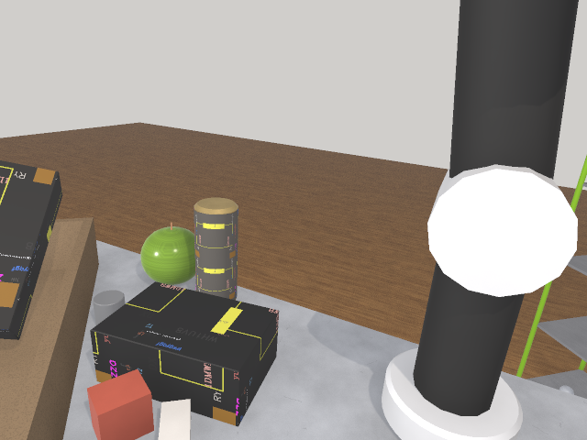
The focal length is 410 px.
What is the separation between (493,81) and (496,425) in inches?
10.42

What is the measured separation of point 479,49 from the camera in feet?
0.839

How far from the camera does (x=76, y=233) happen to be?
22.45 inches

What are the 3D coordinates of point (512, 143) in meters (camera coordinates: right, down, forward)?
(0.139, -0.049, 0.258)

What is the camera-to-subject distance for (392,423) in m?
0.354

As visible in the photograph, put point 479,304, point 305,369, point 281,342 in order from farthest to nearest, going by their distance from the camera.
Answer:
point 281,342 → point 305,369 → point 479,304

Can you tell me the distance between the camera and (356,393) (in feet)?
1.298

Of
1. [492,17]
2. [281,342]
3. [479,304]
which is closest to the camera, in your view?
[492,17]

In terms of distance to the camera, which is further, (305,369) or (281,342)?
(281,342)

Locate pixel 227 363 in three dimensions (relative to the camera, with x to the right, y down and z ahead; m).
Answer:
(-0.055, 0.119, 0.338)

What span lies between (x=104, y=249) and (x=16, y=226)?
0.829ft

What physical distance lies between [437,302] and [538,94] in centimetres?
16.6

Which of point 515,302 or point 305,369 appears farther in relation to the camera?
point 305,369

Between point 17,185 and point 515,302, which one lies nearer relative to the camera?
point 515,302

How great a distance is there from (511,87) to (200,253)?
366 mm

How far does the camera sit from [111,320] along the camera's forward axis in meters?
0.383

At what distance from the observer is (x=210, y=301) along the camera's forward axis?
1.392ft

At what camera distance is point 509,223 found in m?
0.260

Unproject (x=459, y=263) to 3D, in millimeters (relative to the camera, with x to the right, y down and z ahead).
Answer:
(114, 30, 281)

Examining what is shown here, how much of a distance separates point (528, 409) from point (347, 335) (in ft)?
0.631

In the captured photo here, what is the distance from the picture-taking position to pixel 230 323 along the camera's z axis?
391mm

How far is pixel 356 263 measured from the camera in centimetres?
213.0

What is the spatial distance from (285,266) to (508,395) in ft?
5.611
